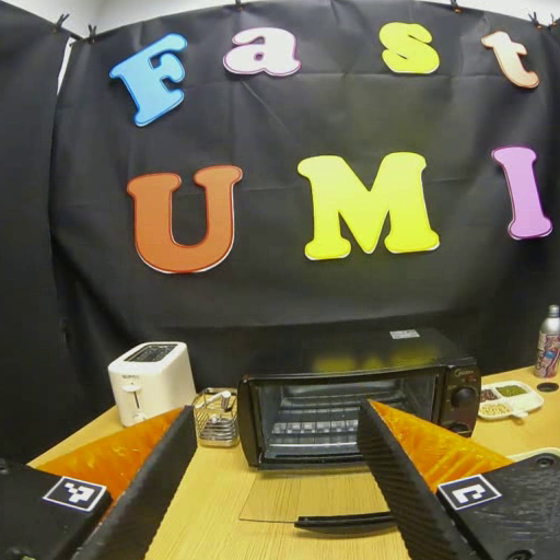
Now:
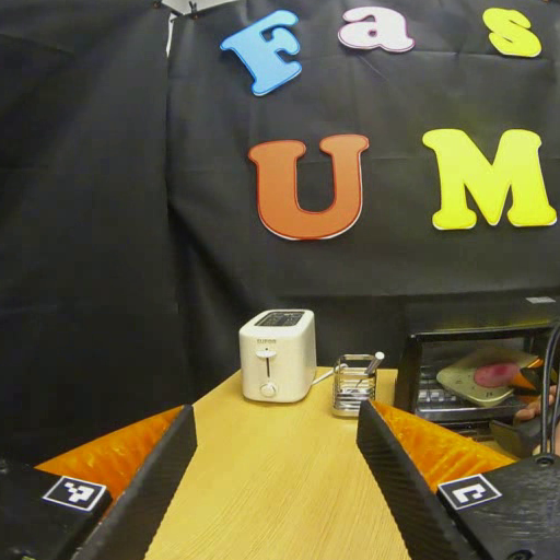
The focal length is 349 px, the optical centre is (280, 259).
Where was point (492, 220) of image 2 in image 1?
[368, 248]
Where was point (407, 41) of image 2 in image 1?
[293, 63]
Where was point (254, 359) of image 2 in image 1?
[122, 392]
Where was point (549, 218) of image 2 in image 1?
[431, 242]
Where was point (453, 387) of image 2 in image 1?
[301, 422]
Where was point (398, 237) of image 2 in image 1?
[271, 268]
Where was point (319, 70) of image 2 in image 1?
[201, 98]
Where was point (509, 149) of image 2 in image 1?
[389, 173]
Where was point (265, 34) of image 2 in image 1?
[153, 60]
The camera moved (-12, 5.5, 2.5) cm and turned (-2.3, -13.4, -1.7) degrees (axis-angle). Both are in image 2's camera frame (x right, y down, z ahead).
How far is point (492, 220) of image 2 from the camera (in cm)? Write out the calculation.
Match in image 1: (368, 248)
Lens distortion: too large to triangulate
Depth by eye ≈ 78.5 cm
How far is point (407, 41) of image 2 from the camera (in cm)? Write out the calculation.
Match in image 1: (293, 63)
Lens distortion: too large to triangulate
Depth by eye ≈ 81.6 cm
